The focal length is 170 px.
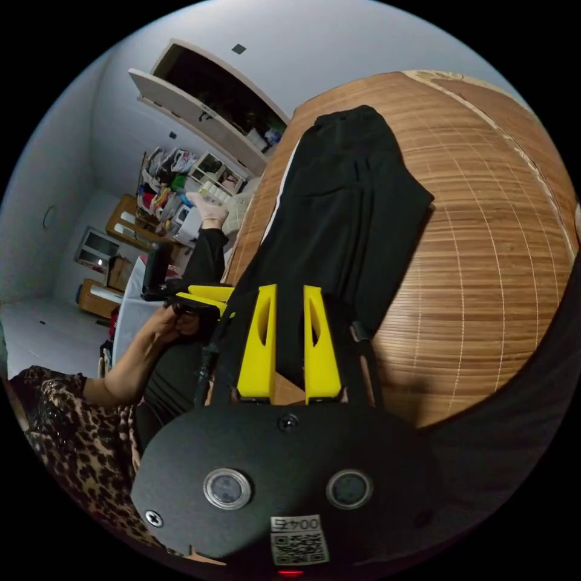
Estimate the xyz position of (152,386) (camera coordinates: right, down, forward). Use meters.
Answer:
(-0.329, 0.212, 0.279)

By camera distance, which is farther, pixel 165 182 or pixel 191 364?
pixel 165 182

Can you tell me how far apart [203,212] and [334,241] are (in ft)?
2.35

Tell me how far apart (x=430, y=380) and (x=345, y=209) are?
26.0 centimetres

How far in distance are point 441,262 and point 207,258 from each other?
2.092 feet

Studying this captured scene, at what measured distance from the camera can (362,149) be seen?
0.853 ft

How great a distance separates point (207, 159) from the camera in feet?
5.47

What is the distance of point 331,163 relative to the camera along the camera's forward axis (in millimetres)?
282

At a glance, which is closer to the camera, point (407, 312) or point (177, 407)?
point (407, 312)

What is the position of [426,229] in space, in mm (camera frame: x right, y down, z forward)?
(191, -94, 188)

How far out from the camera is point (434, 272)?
173 millimetres

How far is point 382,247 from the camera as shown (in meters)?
0.20

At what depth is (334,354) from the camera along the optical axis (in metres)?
0.07

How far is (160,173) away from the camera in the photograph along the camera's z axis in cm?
153.6

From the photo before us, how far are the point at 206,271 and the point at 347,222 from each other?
47.6 cm

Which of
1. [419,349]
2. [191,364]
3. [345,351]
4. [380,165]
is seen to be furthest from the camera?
[191,364]

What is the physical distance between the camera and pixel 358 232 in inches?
8.82

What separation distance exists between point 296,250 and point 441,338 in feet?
0.82

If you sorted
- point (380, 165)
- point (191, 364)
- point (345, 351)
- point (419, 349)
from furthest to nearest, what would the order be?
point (191, 364)
point (380, 165)
point (419, 349)
point (345, 351)

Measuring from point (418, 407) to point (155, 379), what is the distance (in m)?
0.50

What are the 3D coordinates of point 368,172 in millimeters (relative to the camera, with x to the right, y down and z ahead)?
(134, -218, 239)

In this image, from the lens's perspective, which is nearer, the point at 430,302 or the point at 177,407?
the point at 430,302

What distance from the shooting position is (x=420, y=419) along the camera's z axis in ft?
0.44
